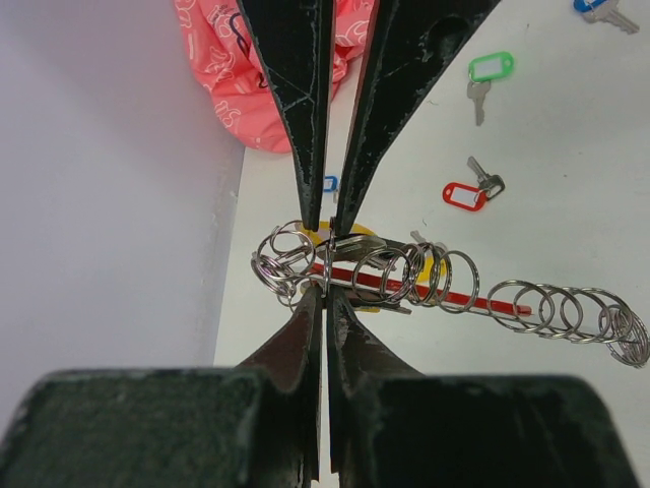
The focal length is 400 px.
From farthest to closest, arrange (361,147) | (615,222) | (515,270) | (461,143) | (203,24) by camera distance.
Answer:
(203,24) > (461,143) > (515,270) > (615,222) > (361,147)

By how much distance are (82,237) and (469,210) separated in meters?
0.518

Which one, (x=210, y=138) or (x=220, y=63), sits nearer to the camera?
(x=220, y=63)

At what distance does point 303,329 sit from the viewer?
0.100 meters

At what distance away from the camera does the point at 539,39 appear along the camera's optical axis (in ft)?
1.197

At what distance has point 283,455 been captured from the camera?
0.050 m

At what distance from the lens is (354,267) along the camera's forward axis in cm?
15.7

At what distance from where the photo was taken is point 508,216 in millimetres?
355

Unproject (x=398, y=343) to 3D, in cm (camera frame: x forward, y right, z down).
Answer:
(41.2, 7.0, 10.4)

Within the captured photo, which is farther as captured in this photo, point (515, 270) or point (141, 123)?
point (141, 123)

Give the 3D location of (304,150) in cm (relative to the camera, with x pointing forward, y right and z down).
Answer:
(10.7, -0.7, -2.5)

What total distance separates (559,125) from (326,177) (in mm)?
285

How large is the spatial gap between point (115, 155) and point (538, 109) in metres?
0.565

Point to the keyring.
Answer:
(406,277)

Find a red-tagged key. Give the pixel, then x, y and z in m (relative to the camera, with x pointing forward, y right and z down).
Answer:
[464,195], at (0.387, 0.130, -0.046)

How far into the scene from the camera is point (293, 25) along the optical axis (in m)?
0.079

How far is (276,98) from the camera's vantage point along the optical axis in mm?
94

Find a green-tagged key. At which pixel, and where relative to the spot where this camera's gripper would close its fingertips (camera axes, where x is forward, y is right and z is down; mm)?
(488,69), offset (237, 156, -190)

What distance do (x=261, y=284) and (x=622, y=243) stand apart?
45.5 centimetres

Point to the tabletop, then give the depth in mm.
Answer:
[569, 203], 321 mm

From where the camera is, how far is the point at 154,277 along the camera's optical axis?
627 mm
